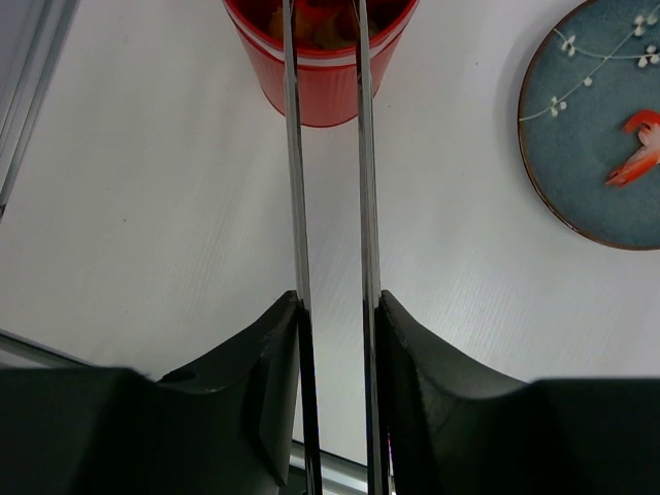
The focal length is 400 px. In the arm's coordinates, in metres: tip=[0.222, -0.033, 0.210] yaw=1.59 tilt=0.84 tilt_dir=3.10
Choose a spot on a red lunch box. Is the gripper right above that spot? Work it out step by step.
Red lunch box: at (320, 72)
Where the gripper would land: (326, 263)
Offset right in the image ≈ -0.006 m
Offset up in the image ≈ 0.110 m
Image right, in the arm's axes = (cos(yaw), sin(yaw)) = (cos(1.59), sin(1.59)) = (-0.019, 1.000)
Image up, in the arm's axes = (-sin(yaw), cos(yaw)) = (-1.000, -0.019)
Move = offset right × image right + offset up × image up = -0.006 × (-0.019, 1.000) + 0.110 × (-1.000, -0.019) = (-0.110, -0.008) m
New position = tip + move = (0.222, -0.033) + (-0.110, -0.008) = (0.112, -0.041) m
Length of the move = √((-0.110)² + (-0.008)²) = 0.110 m
Lined up (within 0.02 m)? 0.110 ≥ 0.02, so no
